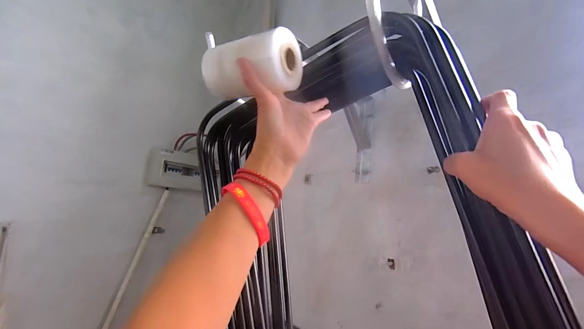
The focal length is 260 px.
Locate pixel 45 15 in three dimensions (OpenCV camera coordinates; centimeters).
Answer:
(-98.1, -59.3, 102.8)

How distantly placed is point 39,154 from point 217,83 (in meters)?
1.241

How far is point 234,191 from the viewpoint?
24.8 centimetres

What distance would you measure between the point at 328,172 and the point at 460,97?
742 mm

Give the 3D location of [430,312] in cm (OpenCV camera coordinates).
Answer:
(35.0, 37.4, 65.1)

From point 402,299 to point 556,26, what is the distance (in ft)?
2.602

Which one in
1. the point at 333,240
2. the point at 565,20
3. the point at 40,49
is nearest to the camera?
the point at 565,20

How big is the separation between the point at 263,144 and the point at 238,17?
1.818m

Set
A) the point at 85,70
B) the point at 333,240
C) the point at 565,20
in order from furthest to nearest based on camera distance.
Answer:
the point at 85,70
the point at 333,240
the point at 565,20

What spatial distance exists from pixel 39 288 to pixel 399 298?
1.338 m

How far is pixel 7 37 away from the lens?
0.945 m

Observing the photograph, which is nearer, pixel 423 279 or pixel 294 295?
pixel 423 279

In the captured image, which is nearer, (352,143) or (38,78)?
(352,143)

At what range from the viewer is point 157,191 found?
128.9 centimetres

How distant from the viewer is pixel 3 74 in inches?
36.97

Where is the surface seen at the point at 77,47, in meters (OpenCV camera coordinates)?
(-0.941, -0.513, 1.130)

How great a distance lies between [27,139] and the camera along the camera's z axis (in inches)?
40.46

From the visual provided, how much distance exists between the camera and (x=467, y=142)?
9.02 inches

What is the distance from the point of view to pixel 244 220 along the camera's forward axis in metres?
0.242

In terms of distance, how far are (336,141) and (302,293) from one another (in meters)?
0.562

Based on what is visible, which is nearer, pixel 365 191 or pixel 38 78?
pixel 365 191

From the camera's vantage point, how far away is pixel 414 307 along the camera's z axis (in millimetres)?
686

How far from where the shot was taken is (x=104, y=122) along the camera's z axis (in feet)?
4.174
